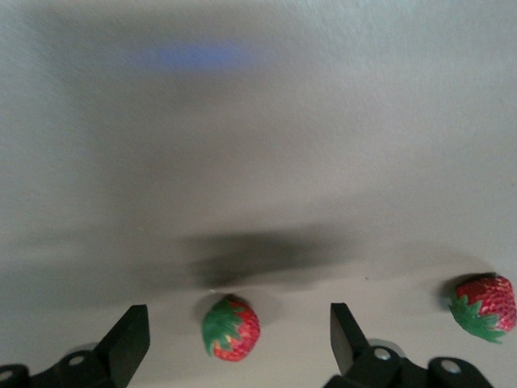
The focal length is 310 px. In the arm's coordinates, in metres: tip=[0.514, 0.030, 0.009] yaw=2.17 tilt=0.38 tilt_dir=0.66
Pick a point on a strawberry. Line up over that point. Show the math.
Strawberry: at (230, 325)
Where the gripper would land: (240, 288)
Gap right in the image ≈ -0.005 m
Gap up in the image ≈ -0.010 m
Image right, in the arm's axes = (cos(yaw), sin(yaw)) = (cos(2.17), sin(2.17)) = (-0.564, 0.826)
Image up, in the arm's axes = (-sin(yaw), cos(yaw)) = (-0.826, -0.564)
Move = gap right * image right + gap up * image up = -0.005 * (-0.564, 0.826) + (-0.010) * (-0.826, -0.564) = (0.011, 0.002) m
Target = tip + move = (0.514, 0.030) + (0.011, 0.002) = (0.525, 0.032) m
Distance to move = sqrt(0.011^2 + 0.002^2) = 0.011 m
Lined up to begin with (within 0.02 m)? 0.011 < 0.02, so yes
